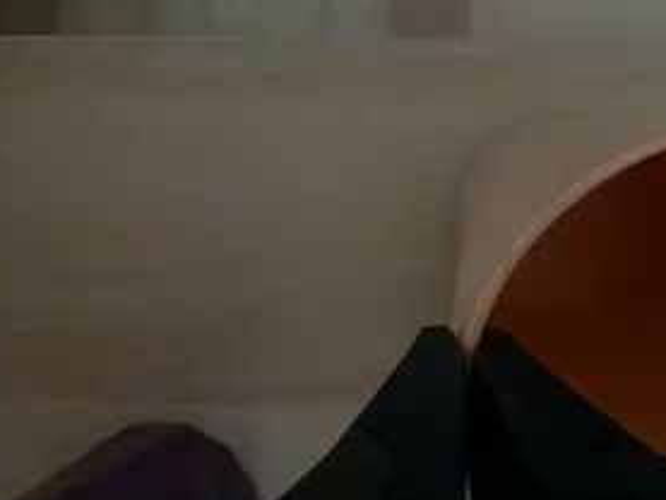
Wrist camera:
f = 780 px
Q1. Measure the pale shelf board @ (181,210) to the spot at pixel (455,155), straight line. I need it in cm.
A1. 8.6 cm.

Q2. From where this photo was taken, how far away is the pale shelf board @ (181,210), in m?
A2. 0.247 m.

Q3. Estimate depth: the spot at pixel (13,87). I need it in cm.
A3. 24.8 cm.

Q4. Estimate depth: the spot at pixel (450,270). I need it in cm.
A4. 23.9 cm.

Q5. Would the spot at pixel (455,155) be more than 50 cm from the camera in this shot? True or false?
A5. False.

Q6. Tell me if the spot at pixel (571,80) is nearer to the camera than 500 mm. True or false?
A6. True.

